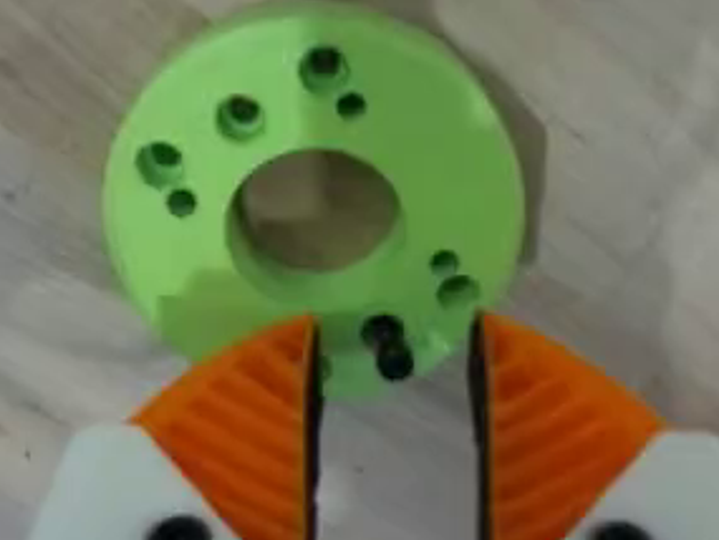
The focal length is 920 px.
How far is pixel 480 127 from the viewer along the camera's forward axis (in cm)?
18.7

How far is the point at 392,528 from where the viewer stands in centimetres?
26.0

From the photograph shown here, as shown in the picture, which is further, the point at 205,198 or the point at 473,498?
the point at 473,498

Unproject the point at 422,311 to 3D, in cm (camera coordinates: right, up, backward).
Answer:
(1.5, -1.0, -21.3)

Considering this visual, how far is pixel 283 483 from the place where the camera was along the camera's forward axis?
0.157 m

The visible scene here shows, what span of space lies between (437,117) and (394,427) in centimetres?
9.3

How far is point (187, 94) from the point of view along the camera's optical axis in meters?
0.181

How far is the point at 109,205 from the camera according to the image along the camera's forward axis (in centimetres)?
19.2

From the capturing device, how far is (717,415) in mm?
246

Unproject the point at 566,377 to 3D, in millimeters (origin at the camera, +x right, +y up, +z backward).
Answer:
(39, -20, -174)

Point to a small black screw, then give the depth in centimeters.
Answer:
(387, 344), 21.3 centimeters

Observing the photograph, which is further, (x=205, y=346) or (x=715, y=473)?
(x=205, y=346)

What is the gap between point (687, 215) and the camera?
0.718 feet

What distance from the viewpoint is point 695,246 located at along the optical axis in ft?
0.730

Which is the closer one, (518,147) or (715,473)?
(715,473)

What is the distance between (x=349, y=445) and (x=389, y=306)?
5.2cm

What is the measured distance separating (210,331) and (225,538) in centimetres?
7.9

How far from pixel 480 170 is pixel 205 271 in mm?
62
